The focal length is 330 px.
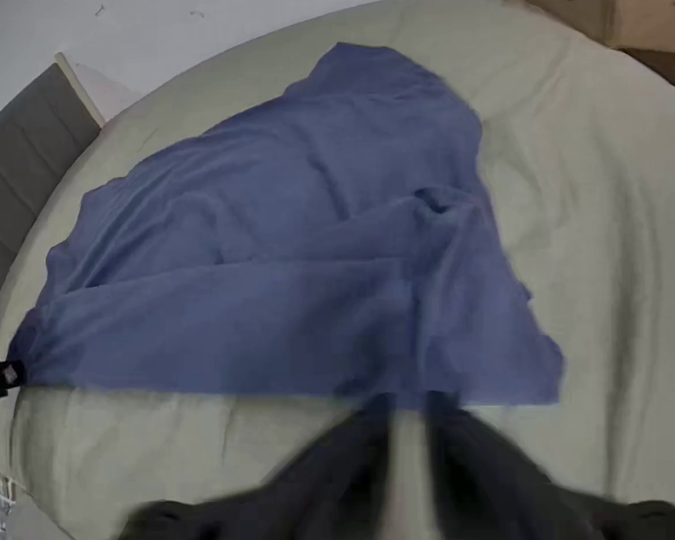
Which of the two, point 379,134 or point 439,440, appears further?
point 379,134

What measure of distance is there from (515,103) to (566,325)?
249mm

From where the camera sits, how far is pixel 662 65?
0.255 m

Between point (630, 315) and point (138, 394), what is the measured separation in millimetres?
362

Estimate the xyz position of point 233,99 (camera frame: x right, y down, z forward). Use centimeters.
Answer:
(-19.5, -29.2, 51.9)

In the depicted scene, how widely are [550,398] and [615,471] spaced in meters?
0.056

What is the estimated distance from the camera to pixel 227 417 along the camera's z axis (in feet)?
0.652

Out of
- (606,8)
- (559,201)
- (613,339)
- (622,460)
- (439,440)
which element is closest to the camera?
(439,440)

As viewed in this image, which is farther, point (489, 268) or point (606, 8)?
point (606, 8)

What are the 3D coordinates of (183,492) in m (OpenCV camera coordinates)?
(-0.112, 0.147, 0.179)

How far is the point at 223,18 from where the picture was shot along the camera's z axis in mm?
807

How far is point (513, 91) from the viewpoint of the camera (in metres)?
0.292

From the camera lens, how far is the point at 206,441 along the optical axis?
0.194m

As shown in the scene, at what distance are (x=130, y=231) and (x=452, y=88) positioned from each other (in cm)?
40.7

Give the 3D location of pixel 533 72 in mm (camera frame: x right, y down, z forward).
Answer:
(230, -248, 307)

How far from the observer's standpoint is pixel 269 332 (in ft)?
0.654

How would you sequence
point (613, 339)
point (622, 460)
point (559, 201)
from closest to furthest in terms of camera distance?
point (622, 460) < point (613, 339) < point (559, 201)

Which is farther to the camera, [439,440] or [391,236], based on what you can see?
[391,236]

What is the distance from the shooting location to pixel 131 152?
588mm

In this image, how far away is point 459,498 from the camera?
0.063 meters

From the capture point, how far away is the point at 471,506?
0.057 m

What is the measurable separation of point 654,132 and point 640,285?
0.667 ft

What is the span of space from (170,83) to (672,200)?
4.067 ft
